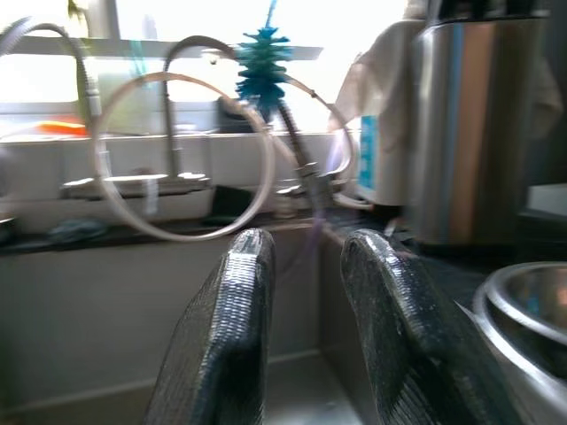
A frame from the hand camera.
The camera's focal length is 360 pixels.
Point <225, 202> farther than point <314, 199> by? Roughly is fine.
Roughly 143mm farther from the camera.

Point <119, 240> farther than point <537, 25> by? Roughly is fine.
Roughly 126mm farther from the camera.

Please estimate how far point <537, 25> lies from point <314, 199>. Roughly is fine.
About 276mm apart.

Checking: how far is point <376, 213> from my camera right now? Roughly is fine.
Depth: 519mm.

